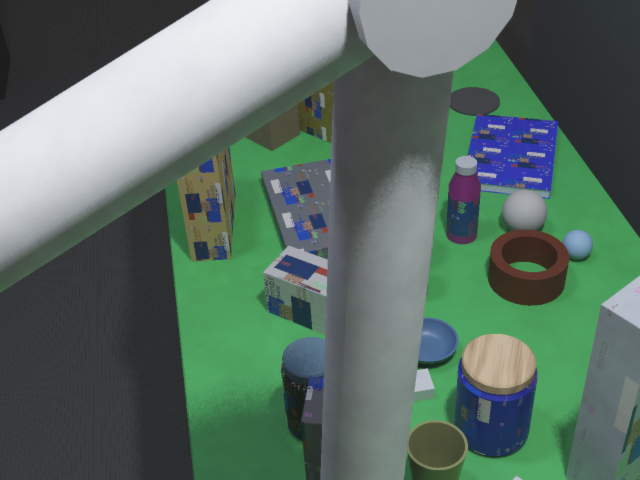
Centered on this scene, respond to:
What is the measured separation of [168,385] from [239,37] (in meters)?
1.79

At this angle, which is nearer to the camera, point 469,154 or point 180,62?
point 180,62

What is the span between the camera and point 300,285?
1.20 metres

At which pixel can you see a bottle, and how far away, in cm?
[463,202], 131.5 cm

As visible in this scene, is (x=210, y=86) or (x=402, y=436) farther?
(x=402, y=436)

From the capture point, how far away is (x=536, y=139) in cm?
153.8

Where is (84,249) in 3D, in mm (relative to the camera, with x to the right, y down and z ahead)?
(-661, 27, 2581)

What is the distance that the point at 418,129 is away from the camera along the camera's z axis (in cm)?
54.4

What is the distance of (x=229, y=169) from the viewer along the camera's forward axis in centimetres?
141.1

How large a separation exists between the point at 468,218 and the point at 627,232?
0.25m

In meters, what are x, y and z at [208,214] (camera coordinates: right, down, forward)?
(-0.159, -0.036, 1.308)

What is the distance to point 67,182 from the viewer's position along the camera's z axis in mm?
466

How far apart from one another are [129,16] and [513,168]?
2596mm

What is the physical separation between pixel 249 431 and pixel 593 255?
22.40 inches

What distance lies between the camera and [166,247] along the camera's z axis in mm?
2570

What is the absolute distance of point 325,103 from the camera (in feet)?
5.06

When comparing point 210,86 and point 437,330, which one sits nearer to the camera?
point 210,86

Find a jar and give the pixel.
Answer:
(495,394)

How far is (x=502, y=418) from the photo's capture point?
1.02 meters
